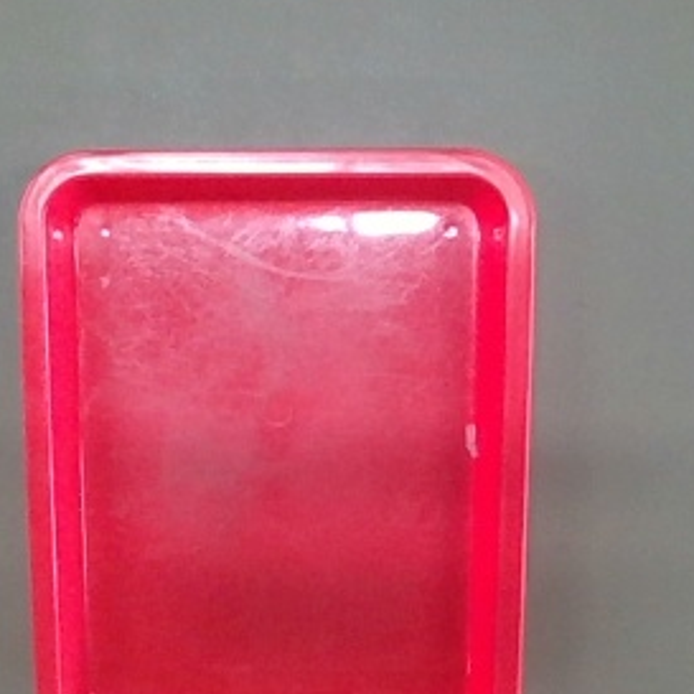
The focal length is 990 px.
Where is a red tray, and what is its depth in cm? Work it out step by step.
Pixel: (278, 339)
Endpoints: (29, 460), (527, 460)
Apparent span = 527 - 29 = 498 px
Physical span ≈ 26.4 cm
Depth = focal length · physical span / apparent span = 990 · 26.4 / 498 = 52.5 cm
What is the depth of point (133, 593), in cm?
56.0
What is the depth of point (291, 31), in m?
0.52
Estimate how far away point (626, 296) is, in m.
0.53
